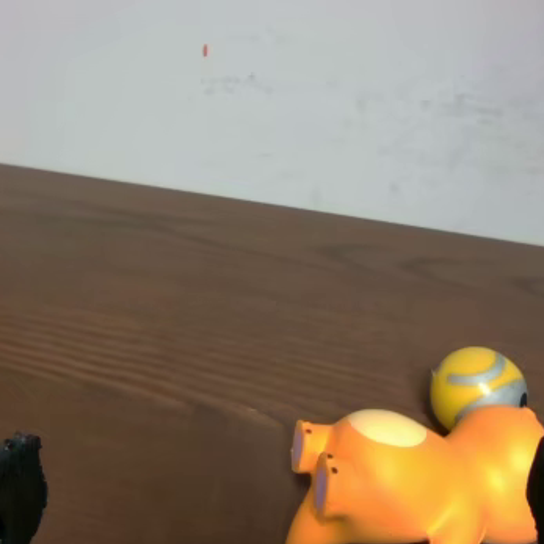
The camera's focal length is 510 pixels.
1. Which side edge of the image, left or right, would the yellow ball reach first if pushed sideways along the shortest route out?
right
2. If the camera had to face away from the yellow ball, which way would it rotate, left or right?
left
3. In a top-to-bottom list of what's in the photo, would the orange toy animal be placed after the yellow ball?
yes
